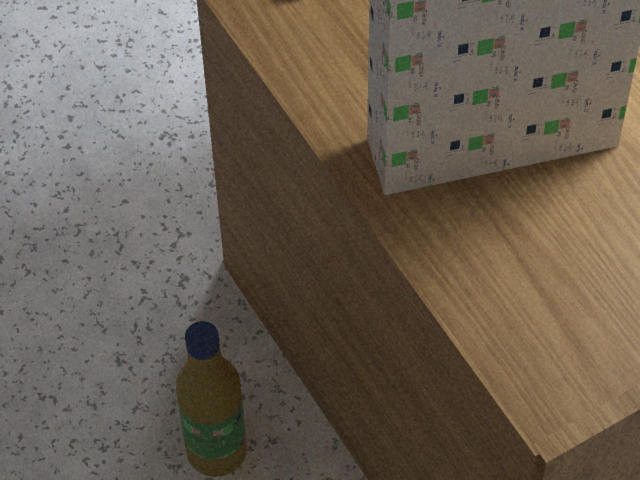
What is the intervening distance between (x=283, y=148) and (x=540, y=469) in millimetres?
369

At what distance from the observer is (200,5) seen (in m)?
1.651

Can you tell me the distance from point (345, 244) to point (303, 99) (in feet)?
0.404

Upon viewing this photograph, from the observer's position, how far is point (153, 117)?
83.83 inches

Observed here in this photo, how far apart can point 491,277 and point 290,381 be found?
0.508 m

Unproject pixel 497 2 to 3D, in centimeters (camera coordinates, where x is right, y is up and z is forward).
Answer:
(12.3, 16.5, 135.3)

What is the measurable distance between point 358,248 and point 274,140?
135mm

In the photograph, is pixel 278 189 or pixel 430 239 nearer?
pixel 430 239

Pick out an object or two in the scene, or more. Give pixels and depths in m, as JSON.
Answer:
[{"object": "bottle", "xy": [210, 405], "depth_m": 1.781}]

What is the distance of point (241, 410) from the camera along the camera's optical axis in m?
1.833

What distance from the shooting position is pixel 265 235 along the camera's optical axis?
5.958 ft

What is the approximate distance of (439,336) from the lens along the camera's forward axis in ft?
4.866

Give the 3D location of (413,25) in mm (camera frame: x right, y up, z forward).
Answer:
(65, 149, 1352)

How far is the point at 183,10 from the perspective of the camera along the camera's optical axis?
2.206m

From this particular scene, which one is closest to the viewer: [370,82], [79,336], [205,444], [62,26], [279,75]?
[370,82]

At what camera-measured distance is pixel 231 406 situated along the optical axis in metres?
1.796

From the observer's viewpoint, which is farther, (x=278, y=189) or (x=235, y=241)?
(x=235, y=241)

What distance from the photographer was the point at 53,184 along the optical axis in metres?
2.085
